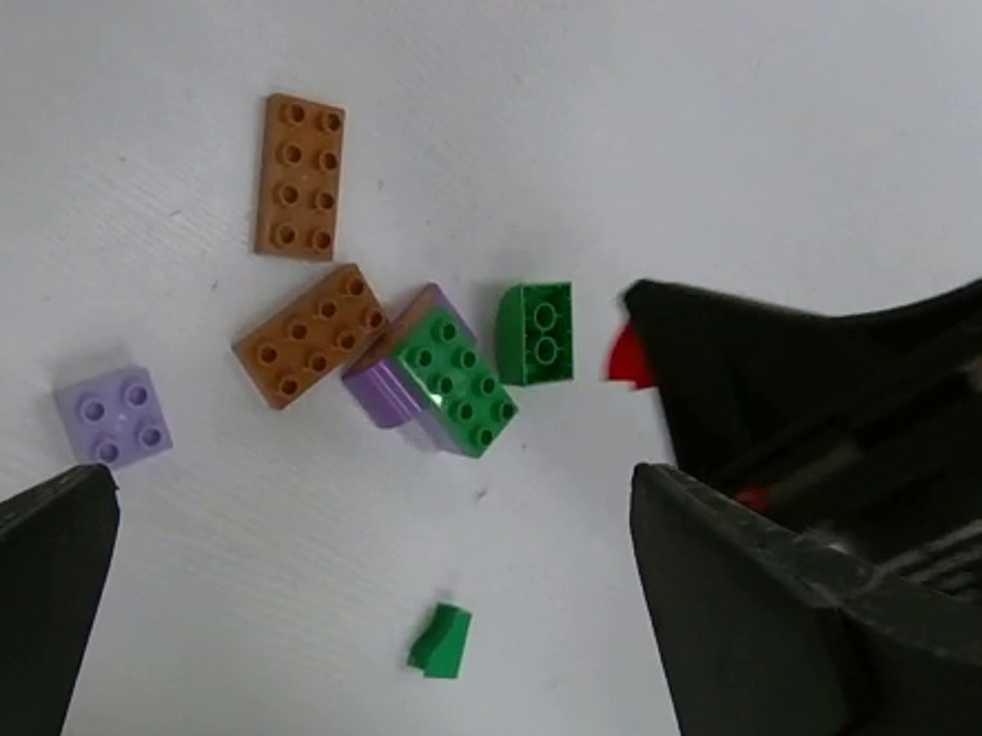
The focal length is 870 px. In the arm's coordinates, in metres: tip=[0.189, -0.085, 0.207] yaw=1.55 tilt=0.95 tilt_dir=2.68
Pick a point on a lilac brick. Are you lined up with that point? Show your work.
Lilac brick: pixel (111, 415)
Where the gripper would land, going straight down: (114, 408)
Error right in the image ~ 0.000 m
Error up in the image ~ -0.002 m
Image right, in the arm's axes = (cos(yaw), sin(yaw)) = (cos(1.55), sin(1.55)) = (0.021, 1.000)
Image up, in the arm's axes = (-sin(yaw), cos(yaw)) = (-1.000, 0.021)
Move = error right * image right + error up * image up = 0.000 * (0.021, 1.000) + (-0.002) * (-1.000, 0.021) = (0.002, 0.000) m
Goal = tip + move = (0.189, -0.085) + (0.002, 0.000) = (0.191, -0.085) m
Distance to move = sqrt(0.002**2 + 0.000**2) = 0.002 m
Lined up (within 0.02 m)? 0.002 < 0.02, so yes
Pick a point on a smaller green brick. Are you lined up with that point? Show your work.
Smaller green brick: pixel (535, 311)
Where the gripper would land, going straight down: (114, 408)
Error right in the image ~ 0.191 m
Error up in the image ~ 0.037 m
Image right, in the arm's axes = (cos(yaw), sin(yaw)) = (cos(1.55), sin(1.55)) = (0.021, 1.000)
Image up, in the arm's axes = (-sin(yaw), cos(yaw)) = (-1.000, 0.021)
Move = error right * image right + error up * image up = 0.191 * (0.021, 1.000) + 0.037 * (-1.000, 0.021) = (-0.033, 0.192) m
Goal = tip + move = (0.189, -0.085) + (-0.033, 0.192) = (0.156, 0.107) m
Distance to move = sqrt((-0.033)**2 + 0.192**2) = 0.195 m
Lined up (within 0.02 m)? 0.195 >= 0.02, so no
